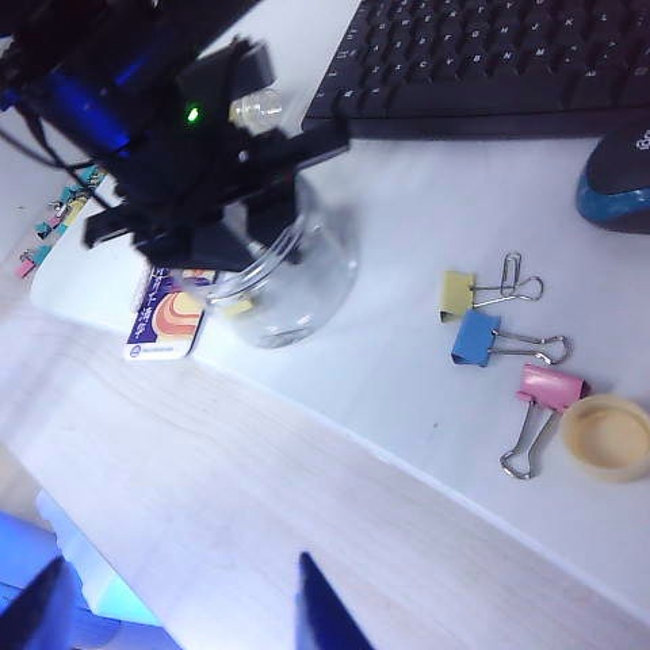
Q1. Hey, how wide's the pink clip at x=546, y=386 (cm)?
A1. It measures about 1.6cm.

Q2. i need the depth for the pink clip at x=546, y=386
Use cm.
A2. The camera is 26.5cm from the pink clip at x=546, y=386.

